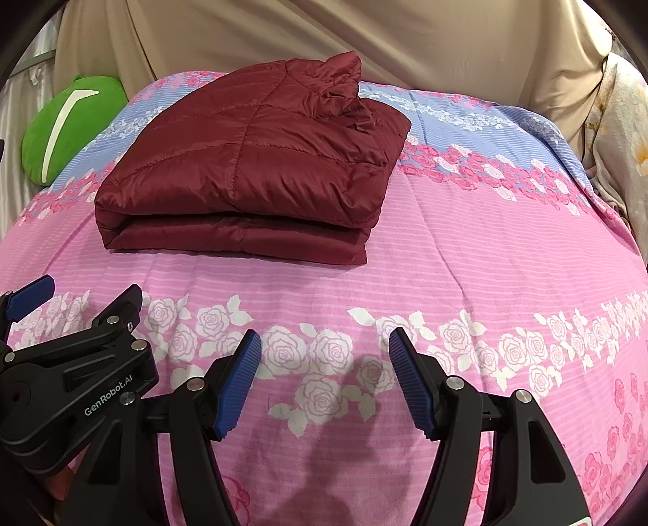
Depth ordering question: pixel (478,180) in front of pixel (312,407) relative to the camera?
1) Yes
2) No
2)
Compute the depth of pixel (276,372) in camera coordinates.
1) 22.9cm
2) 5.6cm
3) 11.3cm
3)
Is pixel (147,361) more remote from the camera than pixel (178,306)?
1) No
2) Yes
1)
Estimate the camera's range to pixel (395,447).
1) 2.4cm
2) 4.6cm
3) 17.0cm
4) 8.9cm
4)
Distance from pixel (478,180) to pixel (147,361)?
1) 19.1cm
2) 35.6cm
2)
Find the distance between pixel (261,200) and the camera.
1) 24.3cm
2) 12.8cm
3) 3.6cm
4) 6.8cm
2)
